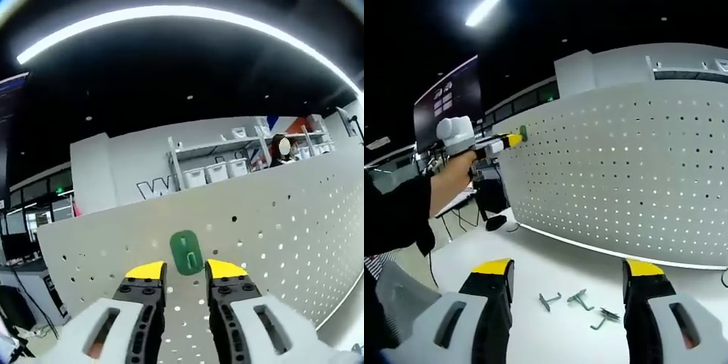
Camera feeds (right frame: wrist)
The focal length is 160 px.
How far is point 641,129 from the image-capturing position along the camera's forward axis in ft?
0.725

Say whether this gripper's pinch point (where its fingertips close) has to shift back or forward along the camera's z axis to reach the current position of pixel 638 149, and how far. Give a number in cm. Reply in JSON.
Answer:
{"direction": "forward", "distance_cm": 11.2}

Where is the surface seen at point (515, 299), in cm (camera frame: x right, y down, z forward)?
(-7.5, 25.1, 27.5)

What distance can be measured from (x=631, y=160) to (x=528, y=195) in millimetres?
322

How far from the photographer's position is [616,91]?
0.225 m

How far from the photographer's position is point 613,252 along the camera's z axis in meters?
0.351

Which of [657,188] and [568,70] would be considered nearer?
[657,188]

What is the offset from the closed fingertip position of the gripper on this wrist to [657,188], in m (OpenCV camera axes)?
(0.168, -0.048, 0.108)

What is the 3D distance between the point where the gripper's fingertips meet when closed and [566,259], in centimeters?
28.5

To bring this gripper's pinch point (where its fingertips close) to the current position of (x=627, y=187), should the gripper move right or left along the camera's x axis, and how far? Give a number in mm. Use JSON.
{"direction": "right", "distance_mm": 126}

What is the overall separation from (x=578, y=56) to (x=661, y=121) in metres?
3.072

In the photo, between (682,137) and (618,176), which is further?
(618,176)

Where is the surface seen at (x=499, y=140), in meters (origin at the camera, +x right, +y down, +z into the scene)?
(-0.104, -0.091, 0.336)

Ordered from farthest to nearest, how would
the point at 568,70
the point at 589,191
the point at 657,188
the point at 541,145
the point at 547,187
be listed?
the point at 568,70 > the point at 547,187 > the point at 541,145 > the point at 589,191 > the point at 657,188

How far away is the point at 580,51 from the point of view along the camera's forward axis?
7.211ft

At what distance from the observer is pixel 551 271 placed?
34.2 cm

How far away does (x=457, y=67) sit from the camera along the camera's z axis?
55.8cm

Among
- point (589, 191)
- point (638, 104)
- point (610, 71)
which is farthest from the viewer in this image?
point (610, 71)

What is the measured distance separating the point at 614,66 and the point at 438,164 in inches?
184.70

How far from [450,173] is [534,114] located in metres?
0.233

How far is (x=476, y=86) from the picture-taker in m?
0.566

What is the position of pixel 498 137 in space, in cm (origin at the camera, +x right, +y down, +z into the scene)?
(-11.3, -10.4, 35.8)

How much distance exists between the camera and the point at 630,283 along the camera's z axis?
67mm

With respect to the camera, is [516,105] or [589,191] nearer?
[589,191]

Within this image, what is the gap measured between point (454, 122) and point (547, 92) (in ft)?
12.928

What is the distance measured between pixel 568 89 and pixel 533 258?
296.8cm

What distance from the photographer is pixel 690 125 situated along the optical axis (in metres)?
0.160
